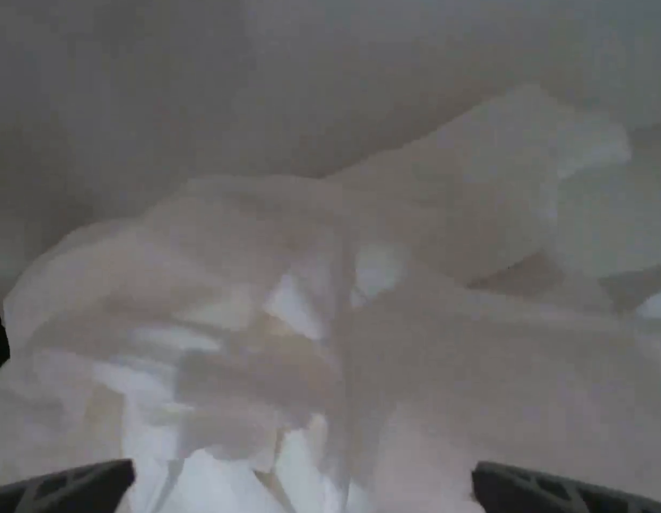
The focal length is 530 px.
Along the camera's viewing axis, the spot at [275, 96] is 572 millimetres out.
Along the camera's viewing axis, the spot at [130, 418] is 178 millimetres out.
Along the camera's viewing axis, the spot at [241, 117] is 587 millimetres out.
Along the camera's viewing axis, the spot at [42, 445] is 204 millimetres out.
